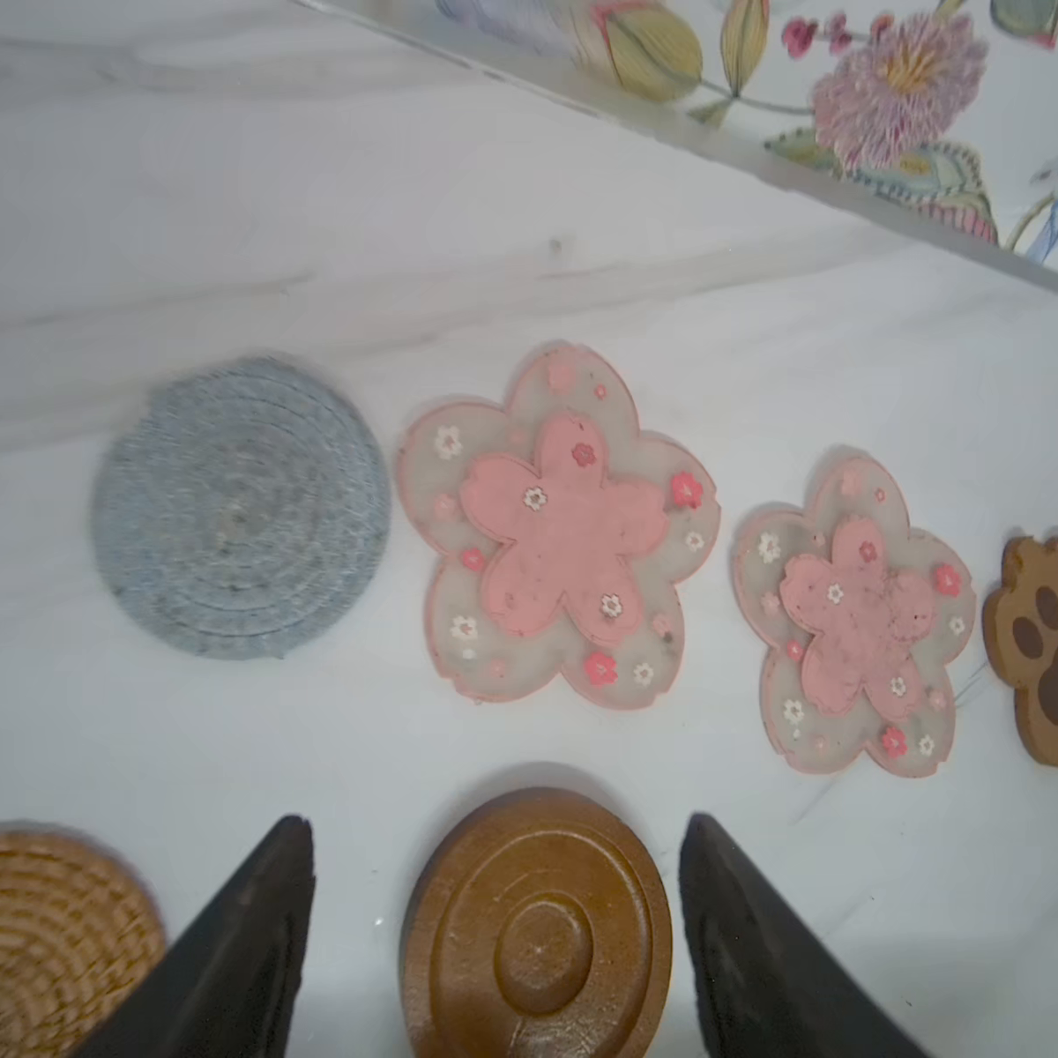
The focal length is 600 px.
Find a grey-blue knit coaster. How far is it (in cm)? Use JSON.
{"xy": [242, 508], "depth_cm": 22.5}
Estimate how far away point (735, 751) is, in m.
0.275
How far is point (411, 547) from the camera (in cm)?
24.6
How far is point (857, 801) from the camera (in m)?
0.289
